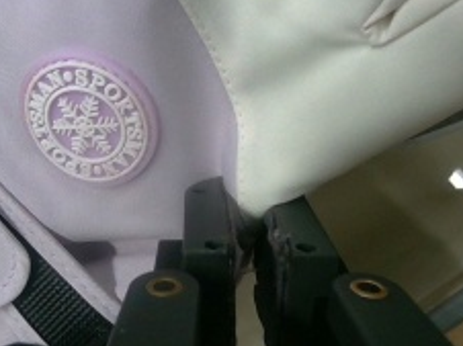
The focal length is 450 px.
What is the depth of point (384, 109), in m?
0.087
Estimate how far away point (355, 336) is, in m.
0.064
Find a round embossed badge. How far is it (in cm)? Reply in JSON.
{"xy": [89, 109], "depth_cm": 9.6}
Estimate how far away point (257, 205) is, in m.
0.096
